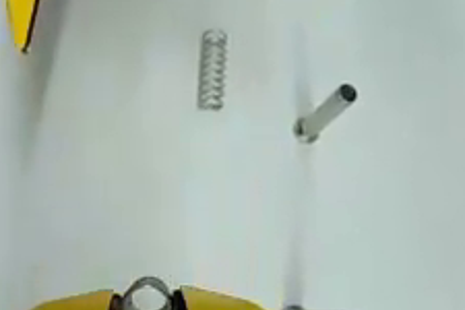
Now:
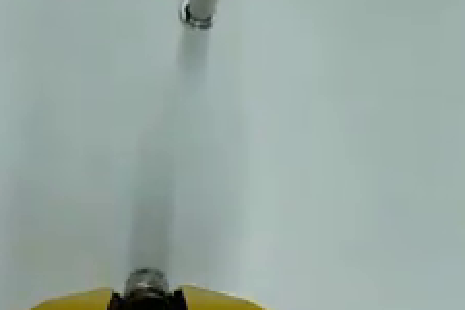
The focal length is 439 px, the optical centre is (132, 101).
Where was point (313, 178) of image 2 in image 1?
[387, 241]
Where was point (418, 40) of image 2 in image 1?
[445, 135]
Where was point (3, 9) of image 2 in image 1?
[169, 134]
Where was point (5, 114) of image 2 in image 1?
[184, 216]
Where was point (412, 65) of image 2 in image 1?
[442, 154]
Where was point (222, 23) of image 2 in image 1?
[322, 140]
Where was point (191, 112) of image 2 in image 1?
[310, 205]
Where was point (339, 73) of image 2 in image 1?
[397, 167]
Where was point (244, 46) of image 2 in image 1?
[338, 155]
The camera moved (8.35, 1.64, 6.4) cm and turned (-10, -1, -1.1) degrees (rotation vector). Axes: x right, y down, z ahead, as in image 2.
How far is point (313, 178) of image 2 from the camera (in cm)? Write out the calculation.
Same point in image 1: (387, 241)
Lens distortion: too large to triangulate
Estimated depth: about 17.3 cm
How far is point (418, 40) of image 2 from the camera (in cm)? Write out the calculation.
Same point in image 1: (445, 135)
Lens distortion: too large to triangulate
Estimated depth: about 19.5 cm
